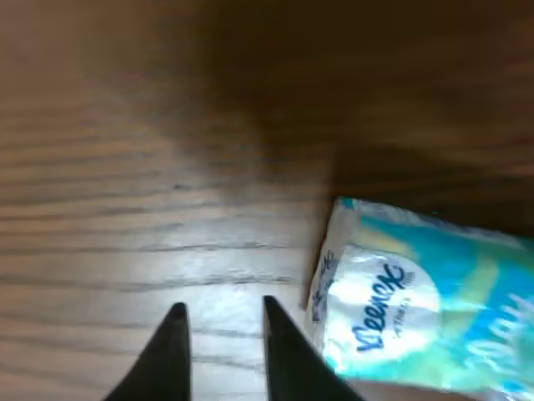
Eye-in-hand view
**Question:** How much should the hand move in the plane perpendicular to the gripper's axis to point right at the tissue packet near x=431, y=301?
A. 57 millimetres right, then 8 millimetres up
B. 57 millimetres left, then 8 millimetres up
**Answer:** A

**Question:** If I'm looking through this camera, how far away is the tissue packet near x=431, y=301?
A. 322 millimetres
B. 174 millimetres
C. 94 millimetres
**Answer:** C

